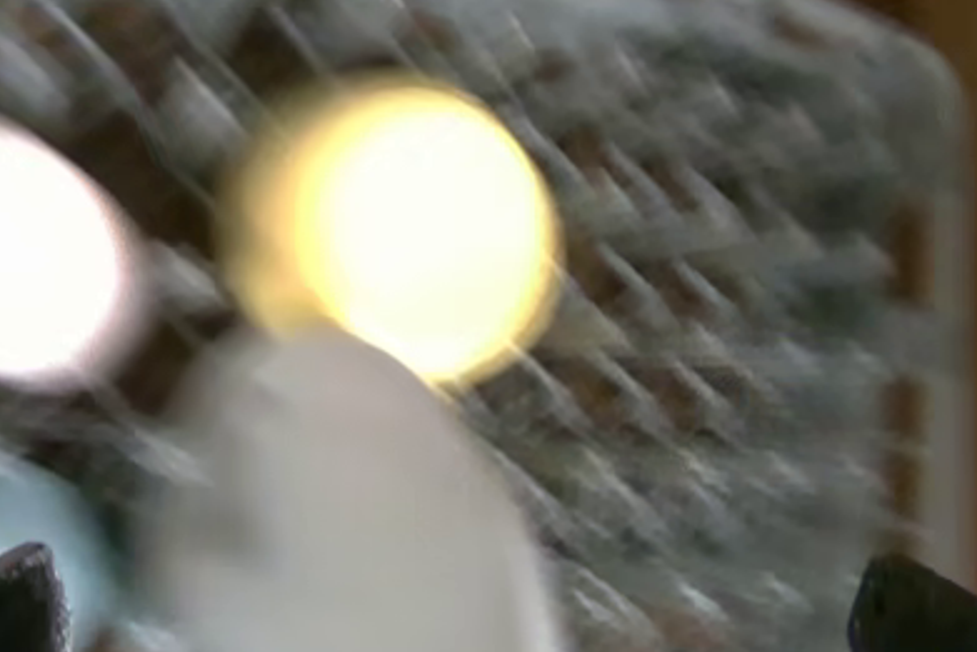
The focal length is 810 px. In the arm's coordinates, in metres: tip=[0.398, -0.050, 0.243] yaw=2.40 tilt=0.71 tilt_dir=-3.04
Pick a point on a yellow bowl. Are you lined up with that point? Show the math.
Yellow bowl: at (391, 231)
Where the gripper would land if lowered straight down: (129, 433)
Error right in the image: about 0.068 m
Error up in the image: about 0.071 m
Image right, in the arm's axes = (cos(yaw), sin(yaw)) = (cos(2.40), sin(2.40)) = (-0.737, 0.675)
Image up, in the arm's axes = (-sin(yaw), cos(yaw)) = (-0.675, -0.737)
Move = error right * image right + error up * image up = 0.068 * (-0.737, 0.675) + 0.071 * (-0.675, -0.737) = (-0.098, -0.006) m
Goal = tip + move = (0.398, -0.050) + (-0.098, -0.006) = (0.300, -0.056) m
Distance to move = sqrt((-0.098)^2 + (-0.006)^2) = 0.098 m
Lined up (within 0.02 m)? 0.098 >= 0.02, so no
